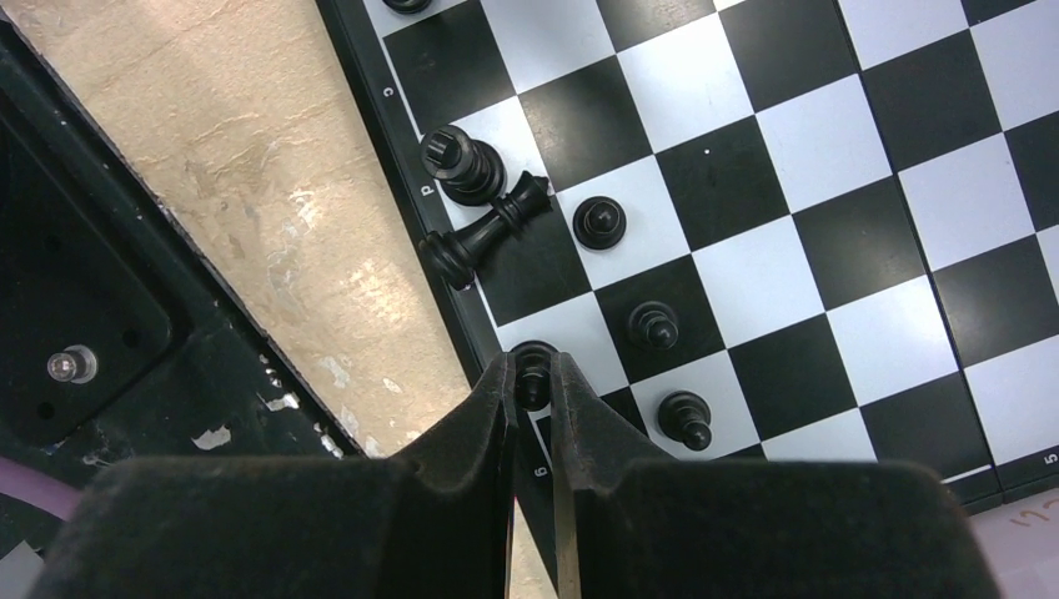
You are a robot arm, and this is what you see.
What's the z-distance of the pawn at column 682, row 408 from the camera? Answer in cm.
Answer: 16.1 centimeters
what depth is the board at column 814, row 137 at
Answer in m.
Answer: 0.159 meters
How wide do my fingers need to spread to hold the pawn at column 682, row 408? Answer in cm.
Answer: 1.5 centimeters
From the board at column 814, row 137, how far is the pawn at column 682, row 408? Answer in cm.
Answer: 8.9 centimeters
